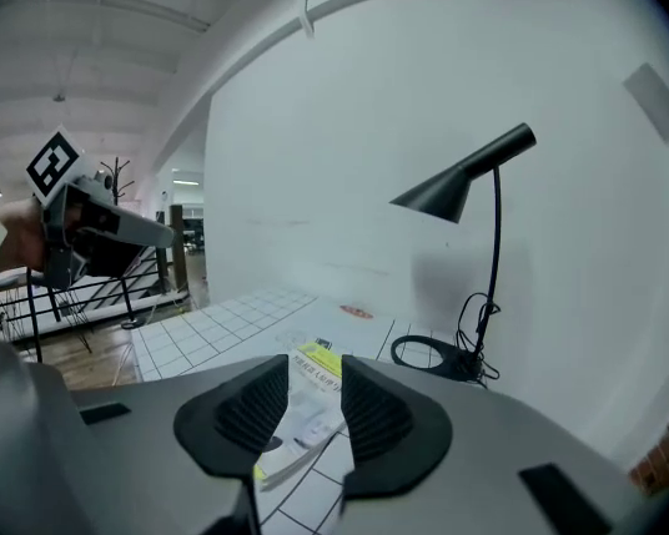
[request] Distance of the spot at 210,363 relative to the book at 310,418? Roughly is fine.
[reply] It comes to 25 centimeters.
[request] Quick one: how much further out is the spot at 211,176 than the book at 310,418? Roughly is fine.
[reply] About 88 centimeters further away.
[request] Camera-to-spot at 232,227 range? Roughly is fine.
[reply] 104 centimeters from the camera.
